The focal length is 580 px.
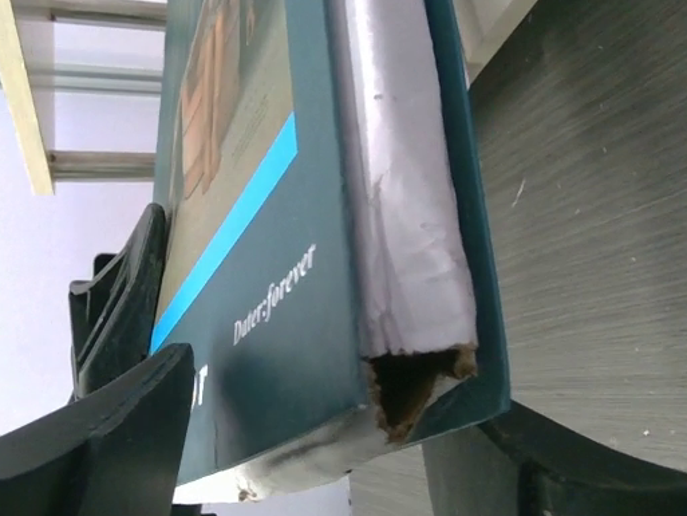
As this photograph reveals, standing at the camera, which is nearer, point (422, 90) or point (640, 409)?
point (422, 90)

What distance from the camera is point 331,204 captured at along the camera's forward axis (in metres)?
0.093

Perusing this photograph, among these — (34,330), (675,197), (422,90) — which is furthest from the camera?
(34,330)

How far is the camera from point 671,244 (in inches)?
12.82

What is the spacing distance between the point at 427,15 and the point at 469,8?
312mm

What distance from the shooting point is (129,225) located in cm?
81.0

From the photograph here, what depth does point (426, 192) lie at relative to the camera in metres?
0.087

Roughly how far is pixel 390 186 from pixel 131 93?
0.856 m

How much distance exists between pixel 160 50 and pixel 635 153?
0.673m

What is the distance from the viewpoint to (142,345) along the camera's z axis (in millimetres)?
221

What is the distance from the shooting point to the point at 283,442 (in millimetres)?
98

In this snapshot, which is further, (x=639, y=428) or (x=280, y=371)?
(x=639, y=428)

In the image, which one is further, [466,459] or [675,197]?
[675,197]

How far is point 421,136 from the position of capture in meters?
0.091

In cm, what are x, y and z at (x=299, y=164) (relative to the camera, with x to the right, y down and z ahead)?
(-0.8, -1.7, 10.8)

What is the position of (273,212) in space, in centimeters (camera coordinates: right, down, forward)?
(-1.4, -0.9, 11.6)

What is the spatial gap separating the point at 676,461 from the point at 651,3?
10.02 inches

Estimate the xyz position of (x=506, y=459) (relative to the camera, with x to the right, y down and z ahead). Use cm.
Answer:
(2.2, 2.8, 7.9)

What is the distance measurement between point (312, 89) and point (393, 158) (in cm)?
2.9

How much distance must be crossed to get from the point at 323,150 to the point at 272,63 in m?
0.044

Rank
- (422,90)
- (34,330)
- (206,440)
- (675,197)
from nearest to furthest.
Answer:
(422,90)
(206,440)
(675,197)
(34,330)

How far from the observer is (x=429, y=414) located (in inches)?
3.51

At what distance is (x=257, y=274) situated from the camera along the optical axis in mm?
121
